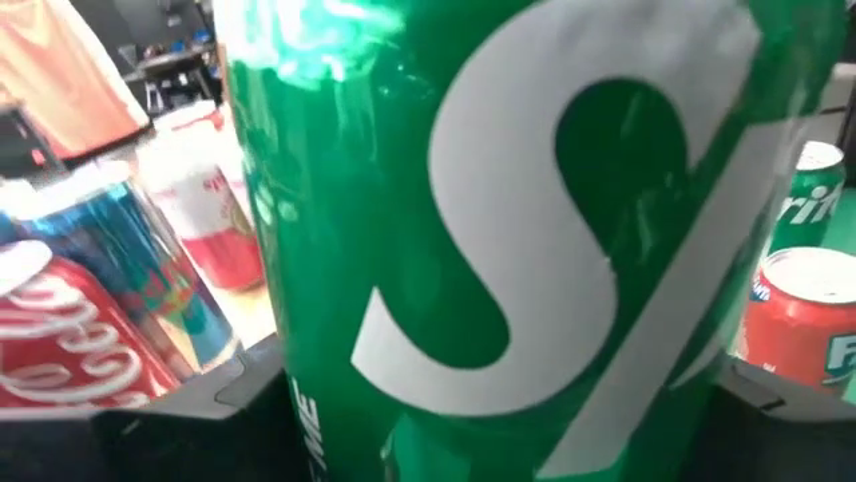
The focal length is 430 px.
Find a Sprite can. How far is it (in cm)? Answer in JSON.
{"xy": [522, 154], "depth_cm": 4.2}
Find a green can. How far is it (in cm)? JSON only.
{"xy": [812, 200], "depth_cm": 36.6}
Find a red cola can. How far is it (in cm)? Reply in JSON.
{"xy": [78, 360], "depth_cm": 17.5}
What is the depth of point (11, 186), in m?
0.243
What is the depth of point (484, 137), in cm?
4.1
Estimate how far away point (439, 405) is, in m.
0.054
